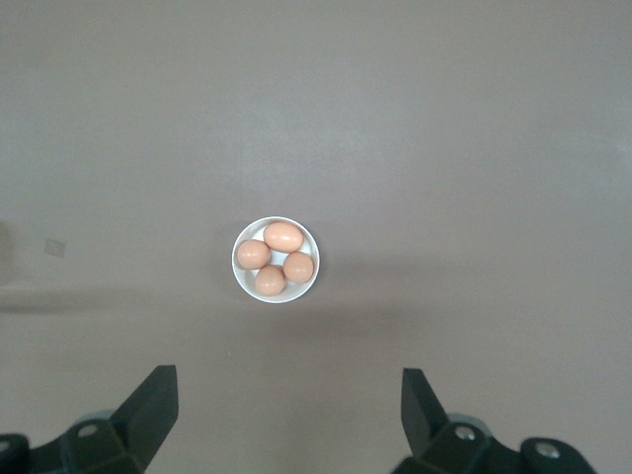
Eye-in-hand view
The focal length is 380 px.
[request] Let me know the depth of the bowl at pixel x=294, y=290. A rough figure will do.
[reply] 537 millimetres
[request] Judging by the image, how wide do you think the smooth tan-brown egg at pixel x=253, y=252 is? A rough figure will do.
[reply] 44 millimetres
